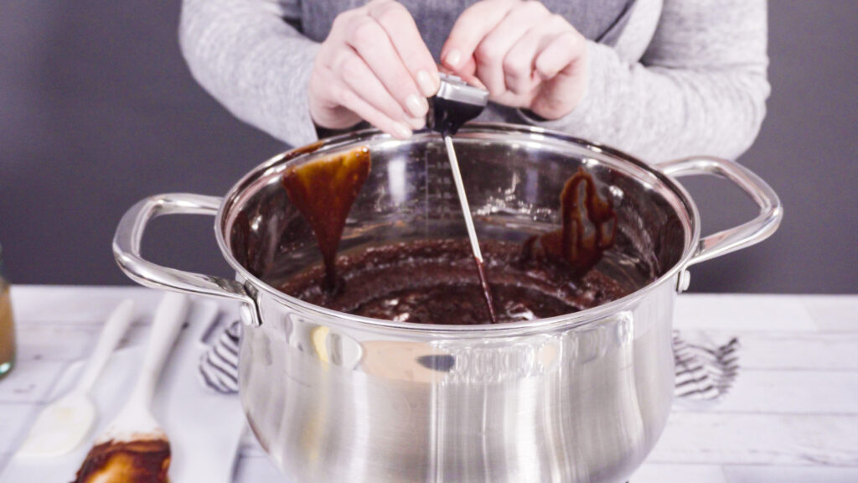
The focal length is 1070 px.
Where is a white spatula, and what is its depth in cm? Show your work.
Position in the image: (136, 418)
Edges: (116, 480), (178, 294)
Apparent span = √((178 − 116)² + (480 − 294)²) = 196 px
True span ≈ 12.6 cm
Depth = focal length × true span / apparent span = 1070 × 12.6 / 196 = 68.8 cm
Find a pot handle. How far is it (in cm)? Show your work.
Position in the image: (165, 273)
Edges: (127, 211), (252, 306)
Apparent span = √((252 − 127)² + (306 − 211)²) = 157 px
True span ≈ 8.4 cm
Depth = focal length × true span / apparent span = 1070 × 8.4 / 157 = 57.2 cm
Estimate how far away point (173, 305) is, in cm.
80.2
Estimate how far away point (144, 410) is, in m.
0.711
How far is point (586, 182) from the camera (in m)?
0.706
